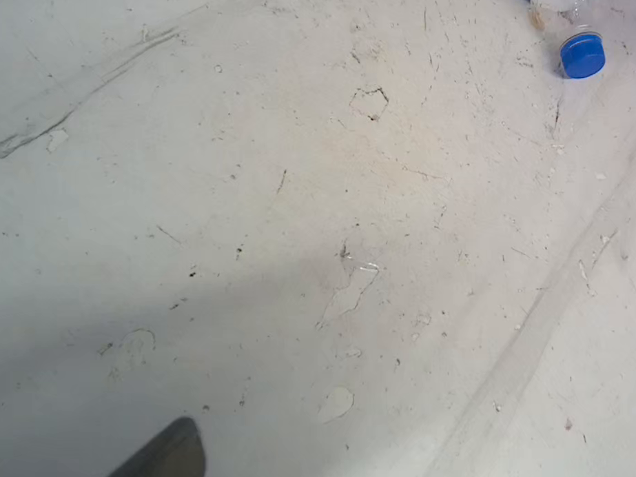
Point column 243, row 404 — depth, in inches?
8.6 inches from the camera.
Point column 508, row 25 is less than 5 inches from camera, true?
No
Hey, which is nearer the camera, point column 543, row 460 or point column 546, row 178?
Point column 543, row 460 sits closer.
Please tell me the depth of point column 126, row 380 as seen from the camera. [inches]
I'd say 8.4 inches.
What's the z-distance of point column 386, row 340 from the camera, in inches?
Roughly 9.3 inches from the viewpoint.
